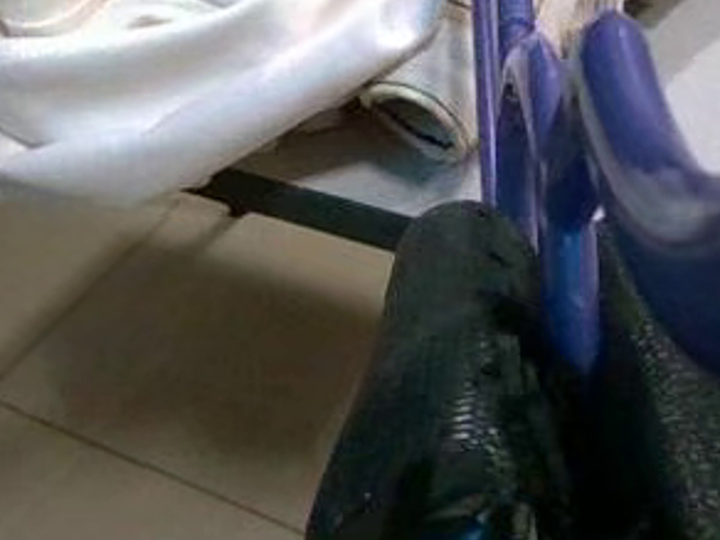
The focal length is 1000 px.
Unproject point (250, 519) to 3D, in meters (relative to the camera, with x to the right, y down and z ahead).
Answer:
(-0.102, 0.237, 1.001)

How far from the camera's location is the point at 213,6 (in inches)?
10.36

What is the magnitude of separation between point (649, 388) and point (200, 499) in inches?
39.23

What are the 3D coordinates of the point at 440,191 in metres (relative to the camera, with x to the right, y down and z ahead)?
(0.023, -0.022, 0.277)

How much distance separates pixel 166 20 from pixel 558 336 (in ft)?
0.69

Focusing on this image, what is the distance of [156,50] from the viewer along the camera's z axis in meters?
0.26

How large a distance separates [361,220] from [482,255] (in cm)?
20.7

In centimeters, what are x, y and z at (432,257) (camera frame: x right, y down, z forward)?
(0.6, -0.1, 7.8)

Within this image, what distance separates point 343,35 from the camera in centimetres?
25.2

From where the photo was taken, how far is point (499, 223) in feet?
0.27

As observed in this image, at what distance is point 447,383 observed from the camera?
0.07 m

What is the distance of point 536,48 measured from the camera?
0.10 metres

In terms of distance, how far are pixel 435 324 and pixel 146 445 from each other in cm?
105.1

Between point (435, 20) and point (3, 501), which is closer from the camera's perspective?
point (435, 20)

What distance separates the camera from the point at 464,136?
0.26 metres

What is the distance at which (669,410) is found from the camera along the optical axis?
0.07 metres

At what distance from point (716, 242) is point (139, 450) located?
1.06 m

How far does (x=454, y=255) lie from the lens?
0.252ft

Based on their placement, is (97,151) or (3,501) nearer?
(97,151)

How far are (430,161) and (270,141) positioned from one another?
0.05 m
